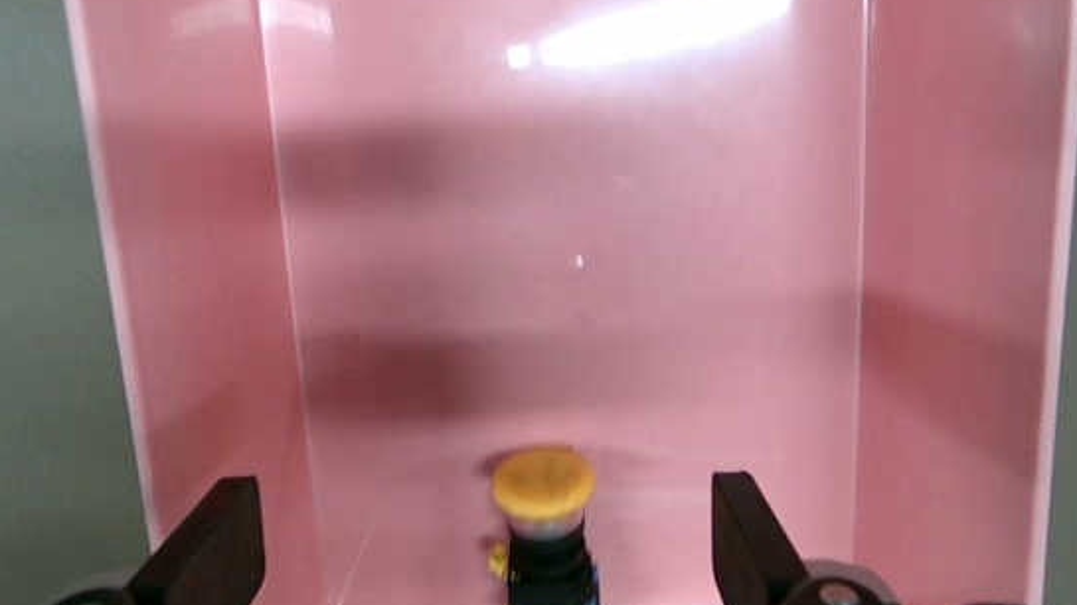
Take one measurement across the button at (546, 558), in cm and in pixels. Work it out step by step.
True size ≈ 3.4 cm
Edge pixels: (504, 561), (590, 556)
Size in pixels = √((590 − 504)² + (561 − 556)²) = 86 px
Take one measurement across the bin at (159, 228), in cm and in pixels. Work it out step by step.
True size ≈ 24.9 cm
Edge pixels: (99, 207), (1070, 207)
Size in pixels = 1070 − 99 = 971 px
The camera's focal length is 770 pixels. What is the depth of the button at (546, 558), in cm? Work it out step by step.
Distance = focal length × true size / size in pixels = 770 × 3.4 / 86 = 30.4 cm
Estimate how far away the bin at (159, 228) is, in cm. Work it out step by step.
Distance = focal length × true size / size in pixels = 770 × 24.9 / 971 = 19.7 cm
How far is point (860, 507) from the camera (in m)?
0.31
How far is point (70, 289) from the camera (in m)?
0.30
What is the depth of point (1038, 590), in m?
0.22
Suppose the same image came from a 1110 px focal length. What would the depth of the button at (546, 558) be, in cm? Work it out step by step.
Distance = focal length × true size / size in pixels = 1110 × 3.4 / 86 = 43.9 cm
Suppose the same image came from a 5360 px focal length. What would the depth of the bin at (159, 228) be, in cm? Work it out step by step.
Distance = focal length × true size / size in pixels = 5360 × 24.9 / 971 = 137.5 cm
